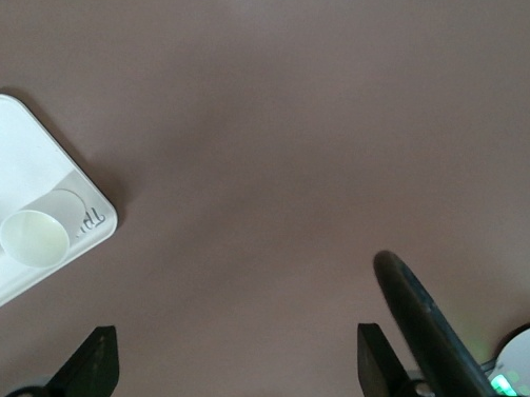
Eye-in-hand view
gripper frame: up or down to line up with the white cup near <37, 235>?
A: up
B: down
B
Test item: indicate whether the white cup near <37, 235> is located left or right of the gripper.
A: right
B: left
B
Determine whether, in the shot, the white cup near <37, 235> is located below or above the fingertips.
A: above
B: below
A
